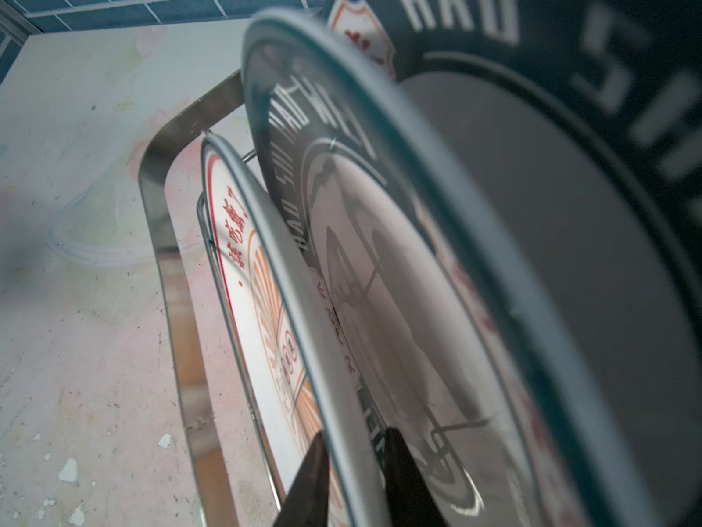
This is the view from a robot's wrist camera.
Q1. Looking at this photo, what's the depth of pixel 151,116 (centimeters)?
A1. Roughly 35.1cm from the viewpoint.

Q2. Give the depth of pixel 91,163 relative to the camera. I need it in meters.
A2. 0.359m.

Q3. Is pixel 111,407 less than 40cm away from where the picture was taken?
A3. yep

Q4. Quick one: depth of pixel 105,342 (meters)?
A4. About 0.274m from the camera.

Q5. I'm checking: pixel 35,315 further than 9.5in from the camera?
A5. yep

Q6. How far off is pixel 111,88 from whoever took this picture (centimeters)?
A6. Somewhere near 39.4cm.

